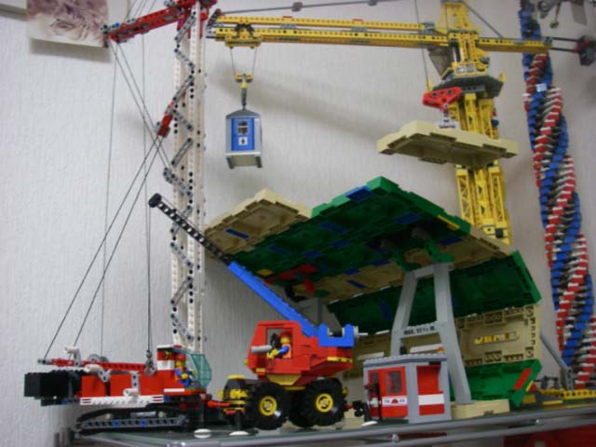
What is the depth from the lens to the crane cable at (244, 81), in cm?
96.3
